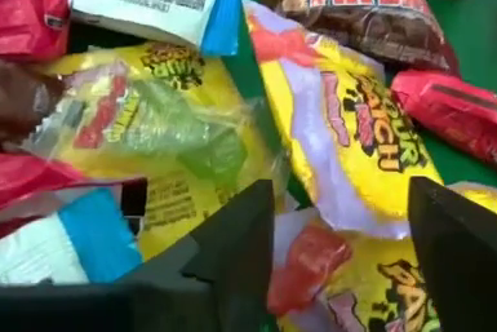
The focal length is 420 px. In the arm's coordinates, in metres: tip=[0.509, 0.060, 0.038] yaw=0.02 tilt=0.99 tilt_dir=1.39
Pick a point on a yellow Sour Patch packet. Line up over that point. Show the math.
Yellow Sour Patch packet: pixel (358, 146)
Going straight down, the gripper lands at: (338, 203)
Error right in the image: about 0.009 m
Error up in the image: about 0.023 m
Image right, in the arm's axes = (cos(yaw), sin(yaw)) = (cos(0.02), sin(0.02)) = (1.000, 0.020)
Image up, in the arm's axes = (-sin(yaw), cos(yaw)) = (-0.020, 1.000)
Move = error right * image right + error up * image up = 0.009 * (1.000, 0.020) + 0.023 * (-0.020, 1.000) = (0.009, 0.023) m
New position = tip + move = (0.509, 0.060) + (0.009, 0.023) = (0.518, 0.083) m
Distance to move = sqrt(0.009^2 + 0.023^2) = 0.025 m
Lined up already (within 0.02 m)? 0.025 >= 0.02, so no
